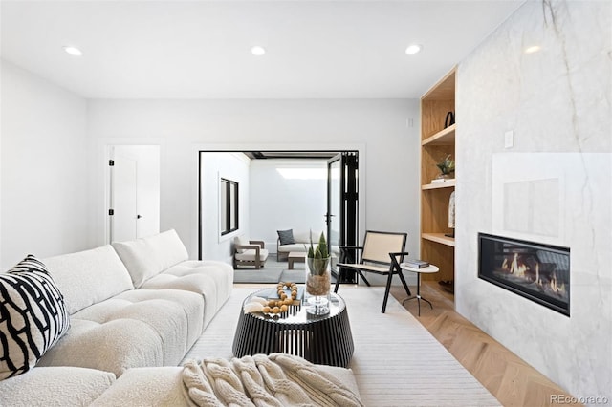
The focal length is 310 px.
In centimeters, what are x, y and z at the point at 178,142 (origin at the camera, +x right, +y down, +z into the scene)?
(-177, -84, 434)

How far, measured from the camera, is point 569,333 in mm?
1869

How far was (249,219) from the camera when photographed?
757cm

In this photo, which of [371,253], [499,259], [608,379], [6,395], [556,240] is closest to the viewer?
[6,395]

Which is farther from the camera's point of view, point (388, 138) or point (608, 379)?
point (388, 138)

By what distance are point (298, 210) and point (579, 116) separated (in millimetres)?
6078

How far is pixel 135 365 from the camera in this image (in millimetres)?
1515

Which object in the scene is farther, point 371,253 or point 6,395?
point 371,253

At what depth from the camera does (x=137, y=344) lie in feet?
5.24

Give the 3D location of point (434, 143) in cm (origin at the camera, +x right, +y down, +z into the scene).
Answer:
(174, -81, 422)

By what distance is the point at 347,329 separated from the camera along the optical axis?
218 cm

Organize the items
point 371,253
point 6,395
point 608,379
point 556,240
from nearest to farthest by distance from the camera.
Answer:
point 6,395 < point 608,379 < point 556,240 < point 371,253

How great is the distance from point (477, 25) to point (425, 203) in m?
2.28

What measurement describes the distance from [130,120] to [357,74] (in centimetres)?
315

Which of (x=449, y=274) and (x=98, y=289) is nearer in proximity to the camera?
(x=98, y=289)

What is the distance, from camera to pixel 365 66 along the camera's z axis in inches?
129

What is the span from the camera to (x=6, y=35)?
2.72 m

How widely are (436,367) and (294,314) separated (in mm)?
1051

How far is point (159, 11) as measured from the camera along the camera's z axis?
2.36 meters

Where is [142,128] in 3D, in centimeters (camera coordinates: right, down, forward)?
(-228, -104, 434)

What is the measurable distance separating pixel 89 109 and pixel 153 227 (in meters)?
2.42

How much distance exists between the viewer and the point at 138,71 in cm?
344

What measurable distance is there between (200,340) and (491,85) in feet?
10.5
